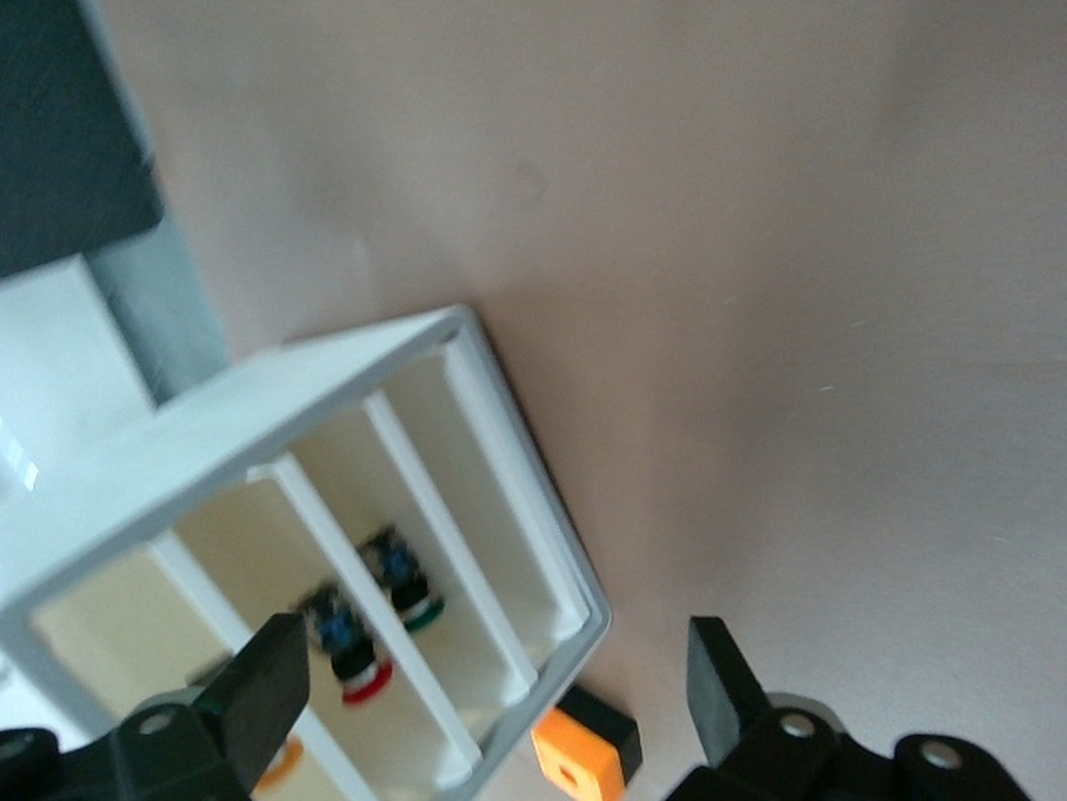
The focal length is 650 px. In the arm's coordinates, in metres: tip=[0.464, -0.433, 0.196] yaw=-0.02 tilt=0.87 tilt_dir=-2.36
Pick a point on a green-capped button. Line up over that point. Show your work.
Green-capped button: pixel (409, 588)
Going straight down, the gripper lands at: (800, 322)
Error right in the image ≈ -0.220 m
Error up in the image ≈ -0.285 m
Image right, in the arm's axes = (cos(yaw), sin(yaw)) = (cos(-0.02), sin(-0.02)) = (1.000, -0.020)
Image up, in the arm's axes = (-sin(yaw), cos(yaw)) = (0.020, 1.000)
Move = error right × image right + error up × image up = -0.220 × (1.000, -0.020) + (-0.285) × (0.020, 1.000) = (-0.226, -0.281) m
Goal = tip + move = (0.464, -0.433) + (-0.226, -0.281) = (0.238, -0.714) m
Length of the move = √((-0.226)² + (-0.281)²) = 0.361 m
Lined up already (within 0.02 m)? 0.361 ≥ 0.02, so no
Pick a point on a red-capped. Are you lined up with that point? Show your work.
Red-capped: pixel (352, 653)
Going straight down, the gripper lands at: (800, 322)
Error right in the image ≈ -0.187 m
Error up in the image ≈ -0.249 m
Image right, in the arm's axes = (cos(yaw), sin(yaw)) = (cos(-0.02), sin(-0.02)) = (1.000, -0.020)
Image up, in the arm's axes = (-sin(yaw), cos(yaw)) = (0.020, 1.000)
Move = error right × image right + error up × image up = -0.187 × (1.000, -0.020) + (-0.249) × (0.020, 1.000) = (-0.192, -0.245) m
Goal = tip + move = (0.464, -0.433) + (-0.192, -0.245) = (0.272, -0.678) m
Length of the move = √((-0.192)² + (-0.245)²) = 0.311 m
Lined up (within 0.02 m)? 0.311 ≥ 0.02, so no
